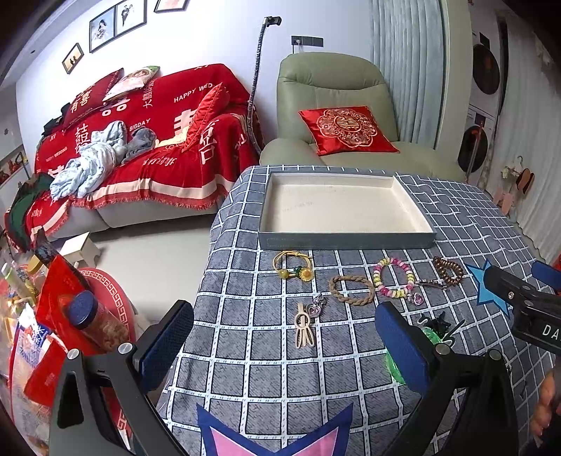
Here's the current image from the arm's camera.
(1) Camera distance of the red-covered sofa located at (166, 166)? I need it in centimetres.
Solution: 91.1 cm.
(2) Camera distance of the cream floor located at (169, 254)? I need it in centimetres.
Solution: 110.7 cm.
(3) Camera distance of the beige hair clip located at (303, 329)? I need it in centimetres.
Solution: 22.8 cm.
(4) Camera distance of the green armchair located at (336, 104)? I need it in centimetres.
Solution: 108.3 cm.
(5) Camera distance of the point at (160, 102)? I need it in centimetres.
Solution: 114.3 cm.
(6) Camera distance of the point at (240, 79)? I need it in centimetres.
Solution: 129.5 cm.
